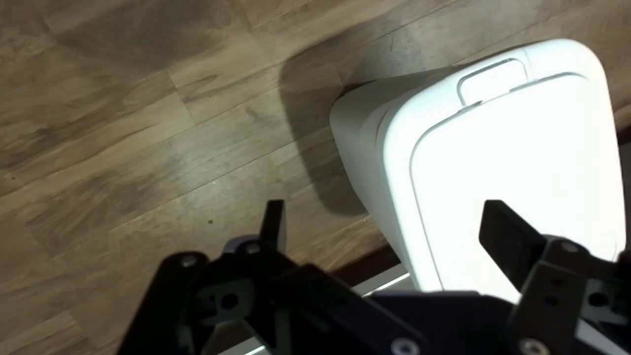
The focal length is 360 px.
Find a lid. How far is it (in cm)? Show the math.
Position in the image: (507, 152)
Edge pixels: (422, 225), (602, 166)
Size in the image = √((602 − 422)² + (225 − 166)²) = 189 px
True size ≈ 25.8 cm
Depth = focal length × true size ÷ size in the image = 360 × 25.8 ÷ 189 = 49.1 cm
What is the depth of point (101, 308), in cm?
101.9
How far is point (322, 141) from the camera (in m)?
1.009
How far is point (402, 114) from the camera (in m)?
0.428
